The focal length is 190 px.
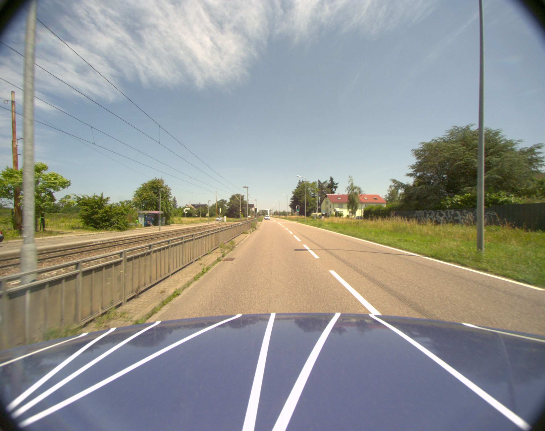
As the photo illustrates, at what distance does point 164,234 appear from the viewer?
59.1 ft

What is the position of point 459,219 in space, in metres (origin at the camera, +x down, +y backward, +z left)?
(0.17, -18.48, -17.99)

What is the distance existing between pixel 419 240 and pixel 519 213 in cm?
1093

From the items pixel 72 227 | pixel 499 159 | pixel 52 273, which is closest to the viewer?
pixel 52 273

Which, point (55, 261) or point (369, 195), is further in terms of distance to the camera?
point (369, 195)

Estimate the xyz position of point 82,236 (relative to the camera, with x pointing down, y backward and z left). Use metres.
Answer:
(1.71, -17.60, 17.61)

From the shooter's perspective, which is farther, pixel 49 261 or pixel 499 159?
pixel 499 159

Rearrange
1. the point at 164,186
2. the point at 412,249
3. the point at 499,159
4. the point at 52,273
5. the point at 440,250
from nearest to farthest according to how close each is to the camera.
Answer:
the point at 52,273
the point at 440,250
the point at 412,249
the point at 499,159
the point at 164,186

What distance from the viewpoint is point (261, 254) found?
8.43m

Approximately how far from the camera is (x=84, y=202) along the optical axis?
67.9ft

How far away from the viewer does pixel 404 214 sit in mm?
26398

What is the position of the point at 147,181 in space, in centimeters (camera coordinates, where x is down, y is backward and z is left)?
(-606, -3206, 2117)

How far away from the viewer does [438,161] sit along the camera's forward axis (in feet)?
71.7

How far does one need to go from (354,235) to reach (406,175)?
66.7 ft

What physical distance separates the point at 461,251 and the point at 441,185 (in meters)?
21.8

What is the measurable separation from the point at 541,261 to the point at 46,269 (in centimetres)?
1550

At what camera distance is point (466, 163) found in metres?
19.3

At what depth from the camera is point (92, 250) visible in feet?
34.6

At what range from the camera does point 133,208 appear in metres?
27.7

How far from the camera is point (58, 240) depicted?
1498 centimetres

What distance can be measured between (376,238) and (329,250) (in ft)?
16.6

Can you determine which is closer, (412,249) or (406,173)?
(412,249)

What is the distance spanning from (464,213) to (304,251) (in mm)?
19041
